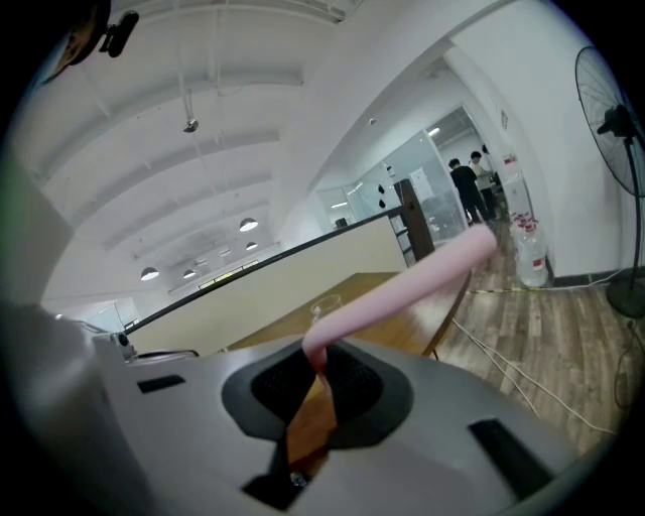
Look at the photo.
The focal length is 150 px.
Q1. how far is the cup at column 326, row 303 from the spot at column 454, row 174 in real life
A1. about 3.47 m

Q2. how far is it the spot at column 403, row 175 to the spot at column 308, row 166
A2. about 2.11 m

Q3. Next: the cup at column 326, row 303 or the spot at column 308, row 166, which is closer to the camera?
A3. the cup at column 326, row 303

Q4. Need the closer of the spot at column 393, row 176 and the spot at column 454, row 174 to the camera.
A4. the spot at column 393, row 176

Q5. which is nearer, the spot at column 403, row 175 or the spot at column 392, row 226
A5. the spot at column 392, row 226

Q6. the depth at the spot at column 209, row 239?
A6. about 4.41 m

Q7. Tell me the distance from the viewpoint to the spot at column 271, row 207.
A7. about 4.91 m

